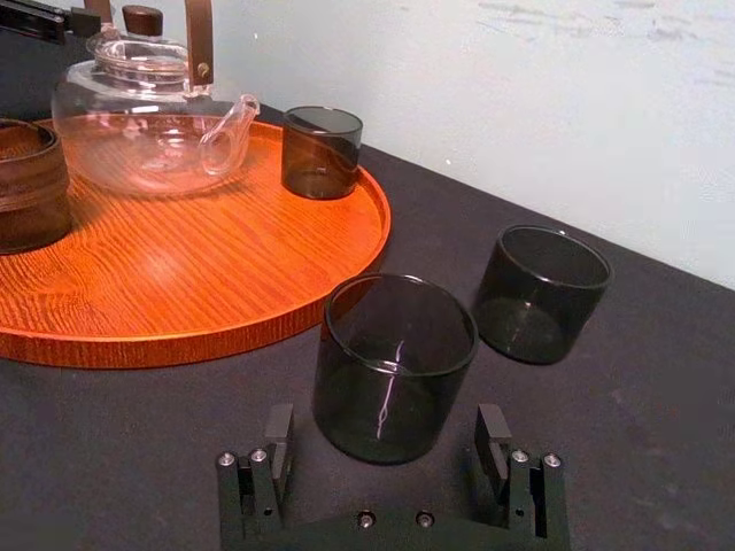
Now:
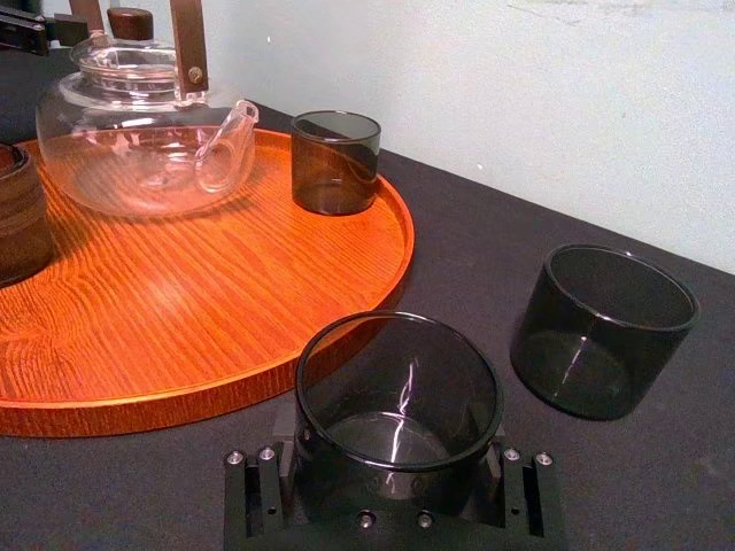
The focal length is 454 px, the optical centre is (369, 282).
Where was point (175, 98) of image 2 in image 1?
[183, 89]
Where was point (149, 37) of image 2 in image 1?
[159, 33]
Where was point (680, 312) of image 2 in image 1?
[599, 275]
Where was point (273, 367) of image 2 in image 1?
[278, 316]
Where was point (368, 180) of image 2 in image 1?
[350, 170]
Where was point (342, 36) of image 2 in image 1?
[325, 37]
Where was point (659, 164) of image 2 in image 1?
[598, 164]
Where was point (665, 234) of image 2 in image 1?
[603, 225]
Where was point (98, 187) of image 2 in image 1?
[108, 166]
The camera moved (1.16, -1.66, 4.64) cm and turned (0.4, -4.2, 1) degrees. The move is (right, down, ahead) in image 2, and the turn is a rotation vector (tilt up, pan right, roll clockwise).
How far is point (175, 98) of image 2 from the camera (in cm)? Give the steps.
Match in image 1: (183, 89)
Lens distortion: small
Corrected for the turn = (183, 89) rotated by (-0.4, 4.2, -1) degrees = (218, 101)
Shift in x = 218 − 175 = 43 px
Pixels from centre = 218 − 369 = -151 px
Depth = (focal length × move right − pixels from centre × move ahead) / shift = (454 × 1.16 − (-151) × 4.64) / 43 = (526.64 − (-700.64)) / 43 = 1227.28 / 43 = 28.5 cm
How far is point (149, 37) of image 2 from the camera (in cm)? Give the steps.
Match in image 1: (159, 33)
Lens distortion: small
Corrected for the turn = (159, 33) rotated by (-0.4, 4.2, -1) degrees = (195, 48)
Shift in x = 195 − 149 = 46 px
Pixels from centre = 195 − 369 = -174 px
Depth = (focal length × move right − pixels from centre × move ahead) / shift = (454 × 1.16 − (-174) × 4.64) / 46 = (526.64 − (-807.36)) / 46 = 1334 / 46 = 29.0 cm
